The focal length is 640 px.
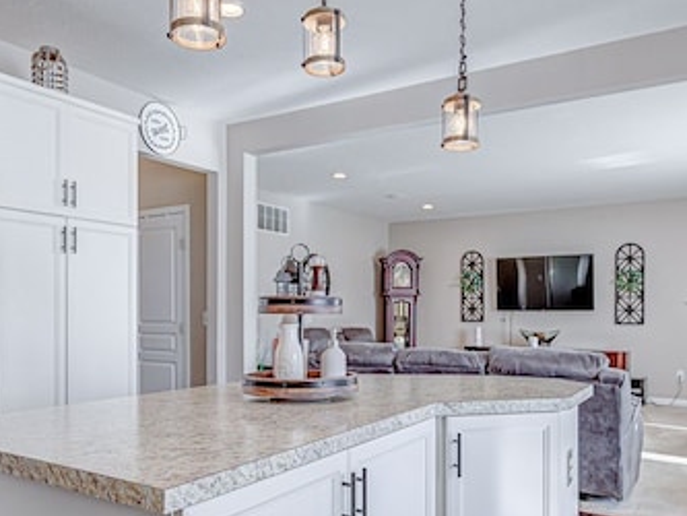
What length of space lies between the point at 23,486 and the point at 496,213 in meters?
8.78

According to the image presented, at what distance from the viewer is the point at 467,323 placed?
382 inches

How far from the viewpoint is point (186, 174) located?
5.46m

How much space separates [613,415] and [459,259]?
19.8 feet

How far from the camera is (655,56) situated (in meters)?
3.62

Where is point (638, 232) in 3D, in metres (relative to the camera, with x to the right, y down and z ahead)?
(3.88, -0.31, 8.60)

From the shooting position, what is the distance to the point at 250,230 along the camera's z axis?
5.00 meters

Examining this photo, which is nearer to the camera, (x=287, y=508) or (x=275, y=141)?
(x=287, y=508)

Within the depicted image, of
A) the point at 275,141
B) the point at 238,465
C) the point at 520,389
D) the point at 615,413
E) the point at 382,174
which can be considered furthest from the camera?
the point at 382,174

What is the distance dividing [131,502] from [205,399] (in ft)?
3.51

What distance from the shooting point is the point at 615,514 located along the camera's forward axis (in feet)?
12.1

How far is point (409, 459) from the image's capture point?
183cm

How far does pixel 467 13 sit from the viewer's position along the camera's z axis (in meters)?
3.35

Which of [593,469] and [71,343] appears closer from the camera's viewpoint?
[71,343]

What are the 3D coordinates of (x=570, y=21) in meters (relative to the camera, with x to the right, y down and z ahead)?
(1.17, -1.20, 3.46)

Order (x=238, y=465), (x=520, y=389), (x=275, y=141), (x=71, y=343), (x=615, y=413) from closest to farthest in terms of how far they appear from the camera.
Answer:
(x=238, y=465) < (x=520, y=389) < (x=71, y=343) < (x=615, y=413) < (x=275, y=141)

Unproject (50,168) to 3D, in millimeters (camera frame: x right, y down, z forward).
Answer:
(-1464, -439, 3200)

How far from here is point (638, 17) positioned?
3421 mm

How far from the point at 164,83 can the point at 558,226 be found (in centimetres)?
644

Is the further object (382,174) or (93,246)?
(382,174)

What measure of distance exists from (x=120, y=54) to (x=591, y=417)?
11.7ft

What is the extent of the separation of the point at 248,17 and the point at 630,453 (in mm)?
3449

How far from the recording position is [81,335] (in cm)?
326
